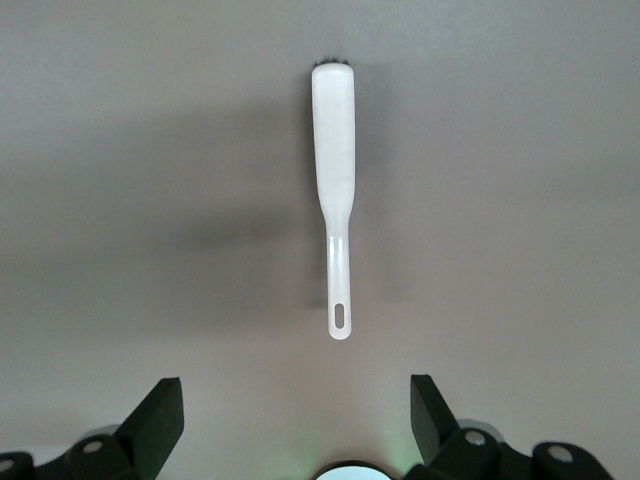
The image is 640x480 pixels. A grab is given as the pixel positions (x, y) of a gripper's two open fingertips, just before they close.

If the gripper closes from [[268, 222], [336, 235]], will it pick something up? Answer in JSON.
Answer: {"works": false, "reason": "finger_hits_object"}

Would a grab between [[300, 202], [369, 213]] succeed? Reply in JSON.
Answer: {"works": true}

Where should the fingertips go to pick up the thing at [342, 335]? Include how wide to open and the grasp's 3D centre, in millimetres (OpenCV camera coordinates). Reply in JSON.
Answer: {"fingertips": [[310, 203], [362, 202]], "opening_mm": 56, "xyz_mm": [15, -42, 422]}

